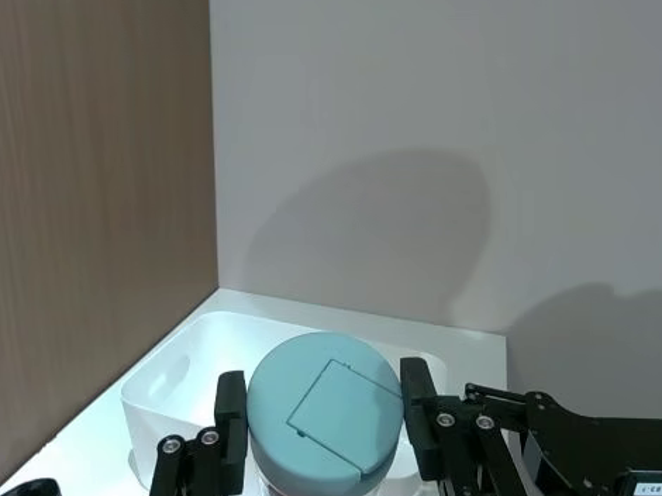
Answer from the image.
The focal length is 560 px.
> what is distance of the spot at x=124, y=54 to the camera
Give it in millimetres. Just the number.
650
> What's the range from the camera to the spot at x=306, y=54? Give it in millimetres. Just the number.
799
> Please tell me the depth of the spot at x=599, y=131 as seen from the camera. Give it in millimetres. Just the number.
733
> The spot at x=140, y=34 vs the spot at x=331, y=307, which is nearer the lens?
spot at x=140, y=34
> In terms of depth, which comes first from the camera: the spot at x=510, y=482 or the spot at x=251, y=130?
spot at x=510, y=482
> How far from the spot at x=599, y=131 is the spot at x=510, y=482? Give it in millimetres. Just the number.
688
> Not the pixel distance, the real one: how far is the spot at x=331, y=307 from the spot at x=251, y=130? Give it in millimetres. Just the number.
323
